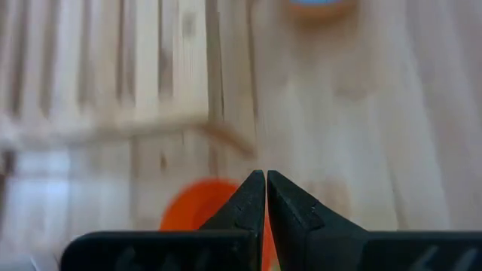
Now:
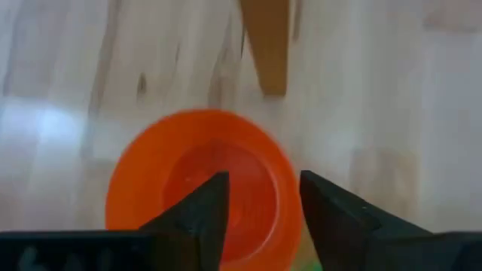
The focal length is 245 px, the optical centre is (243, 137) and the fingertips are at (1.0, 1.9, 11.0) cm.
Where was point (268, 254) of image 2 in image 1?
[263, 262]
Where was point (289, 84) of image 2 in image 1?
[259, 150]
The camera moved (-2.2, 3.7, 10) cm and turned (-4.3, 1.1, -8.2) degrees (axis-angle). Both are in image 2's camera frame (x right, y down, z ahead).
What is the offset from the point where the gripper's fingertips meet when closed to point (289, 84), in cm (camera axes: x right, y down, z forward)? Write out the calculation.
Same point in image 1: (259, 150)
Lens distortion: small
Corrected for the turn = (259, 150) rotated by (4.3, -1.1, 8.2) degrees = (254, 133)
Disparity in y = 133 - 84 = 49 px
Pixels from centre = 133 - 137 = -4 px
Depth = (focal length * move down - pixels from centre * move ahead) / disparity = (245 * 3.7 - (-4) * 10) / 49 = (906.5 - (-40)) / 49 = 946.5 / 49 = 19.3 cm
Right of the camera = (x - centre x) * depth / focal length = (289 - 243) * 19.3 / 245 = 3.6 cm
Down from the camera = (y - centre y) * depth / focal length = (84 - 137) * 19.3 / 245 = -4.2 cm
From the fingertips = (right, down, depth) - fingertips = (3.6, -4.2, 19.3) - (1.0, 1.9, 11.0) = (2.6, -6.1, 8.3) cm
Between the fingers? no
